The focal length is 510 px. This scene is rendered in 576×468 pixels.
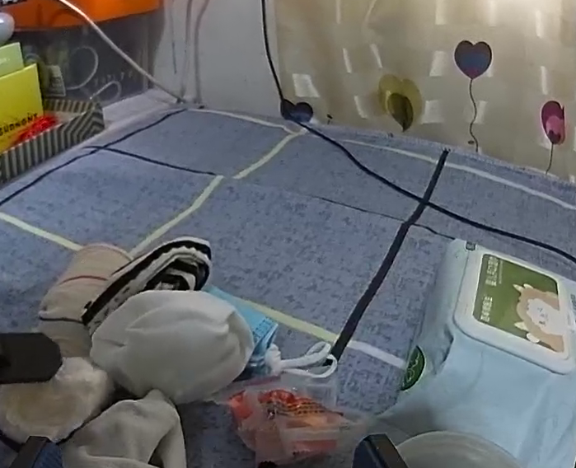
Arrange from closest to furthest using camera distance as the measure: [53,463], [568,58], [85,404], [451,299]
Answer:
[53,463] < [85,404] < [451,299] < [568,58]

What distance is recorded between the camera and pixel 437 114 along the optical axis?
23.02 inches

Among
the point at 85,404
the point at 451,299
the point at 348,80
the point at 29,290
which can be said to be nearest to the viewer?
the point at 85,404

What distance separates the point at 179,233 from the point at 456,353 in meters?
0.25

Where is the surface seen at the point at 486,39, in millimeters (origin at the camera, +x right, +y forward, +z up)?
(229, 515, 223)

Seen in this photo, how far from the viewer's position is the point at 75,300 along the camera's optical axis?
0.25 meters

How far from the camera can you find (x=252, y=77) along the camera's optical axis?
715 millimetres

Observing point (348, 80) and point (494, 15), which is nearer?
point (494, 15)

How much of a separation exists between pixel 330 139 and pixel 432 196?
15.2 centimetres

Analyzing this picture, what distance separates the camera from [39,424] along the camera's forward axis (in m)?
0.16

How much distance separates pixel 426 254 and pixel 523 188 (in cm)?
20.5

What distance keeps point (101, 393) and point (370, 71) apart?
51.3cm

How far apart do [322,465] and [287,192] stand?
0.922 ft

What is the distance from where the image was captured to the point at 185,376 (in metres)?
0.21

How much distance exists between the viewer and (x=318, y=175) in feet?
1.64

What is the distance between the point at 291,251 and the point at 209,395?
0.17m

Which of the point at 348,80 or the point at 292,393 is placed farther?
the point at 348,80

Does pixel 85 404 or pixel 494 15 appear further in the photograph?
pixel 494 15

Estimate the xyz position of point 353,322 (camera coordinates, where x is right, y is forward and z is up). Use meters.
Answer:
(0.042, 0.312, -0.054)

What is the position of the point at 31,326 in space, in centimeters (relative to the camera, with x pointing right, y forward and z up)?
(-16.1, 28.8, -5.6)

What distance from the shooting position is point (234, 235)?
0.39m

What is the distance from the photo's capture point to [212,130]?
59.1cm

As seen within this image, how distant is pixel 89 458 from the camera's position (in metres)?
0.15
